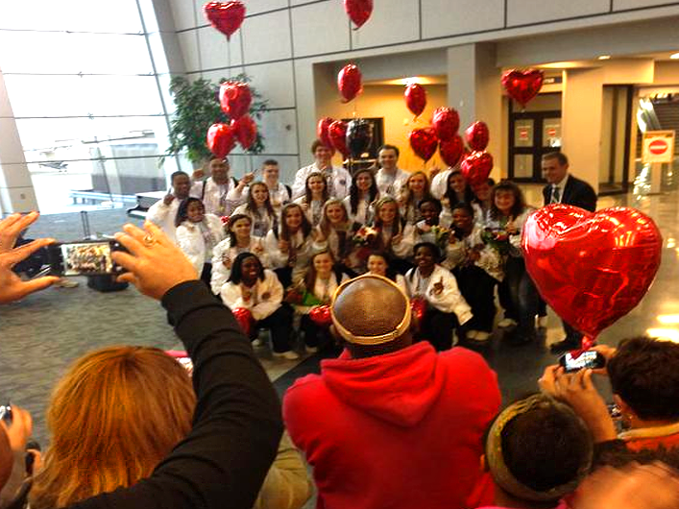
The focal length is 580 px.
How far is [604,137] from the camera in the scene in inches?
475

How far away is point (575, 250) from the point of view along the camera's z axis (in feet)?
6.90

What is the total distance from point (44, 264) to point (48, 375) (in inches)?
147

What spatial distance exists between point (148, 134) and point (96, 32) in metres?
2.16

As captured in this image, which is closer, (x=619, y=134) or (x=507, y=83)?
(x=507, y=83)

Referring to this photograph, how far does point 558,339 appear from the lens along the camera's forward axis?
4573mm

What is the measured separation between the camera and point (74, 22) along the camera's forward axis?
35.2ft

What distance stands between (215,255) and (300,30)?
669cm

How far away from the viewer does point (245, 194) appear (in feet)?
19.8

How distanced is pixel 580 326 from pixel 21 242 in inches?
220

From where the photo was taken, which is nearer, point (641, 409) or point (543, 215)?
point (641, 409)

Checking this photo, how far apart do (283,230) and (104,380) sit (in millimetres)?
4043

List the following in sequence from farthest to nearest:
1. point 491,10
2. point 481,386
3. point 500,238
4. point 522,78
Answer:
point 491,10, point 522,78, point 500,238, point 481,386

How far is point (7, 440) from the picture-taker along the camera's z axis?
806 mm

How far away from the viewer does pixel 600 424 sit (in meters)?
1.31

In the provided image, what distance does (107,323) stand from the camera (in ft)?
18.9

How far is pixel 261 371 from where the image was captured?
796 mm

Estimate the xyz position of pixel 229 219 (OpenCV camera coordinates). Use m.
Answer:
(-0.97, -0.31, 5.06)

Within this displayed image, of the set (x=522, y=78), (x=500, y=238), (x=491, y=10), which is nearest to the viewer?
(x=500, y=238)

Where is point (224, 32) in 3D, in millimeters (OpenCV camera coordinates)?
(-1404, -2707, 7039)

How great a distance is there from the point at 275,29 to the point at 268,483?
10.5 m

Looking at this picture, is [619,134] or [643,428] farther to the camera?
[619,134]

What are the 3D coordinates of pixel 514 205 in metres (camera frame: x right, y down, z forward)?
(1.35, -0.38, 4.49)
